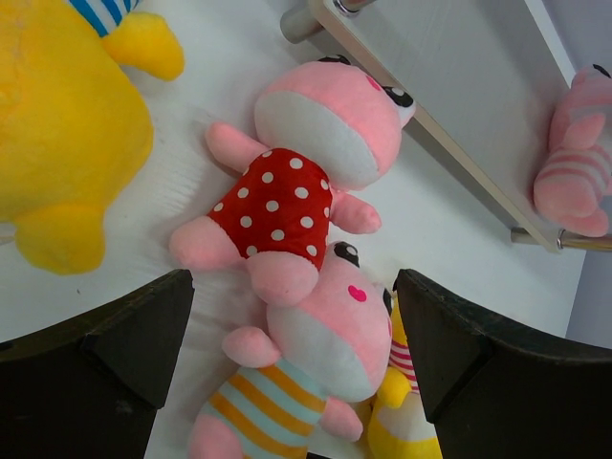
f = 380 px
Input: If the camera rolled a full turn around its lens axis, which side of the image would the pink-striped pink toy near column 572, row 182 be on, right or left?
A) left
B) right
Output: B) right
Input: Which way should the gripper drift, left or right, to steer clear of the pink-striped pink toy near column 572, row 182?
A) right
B) left
Output: B) left
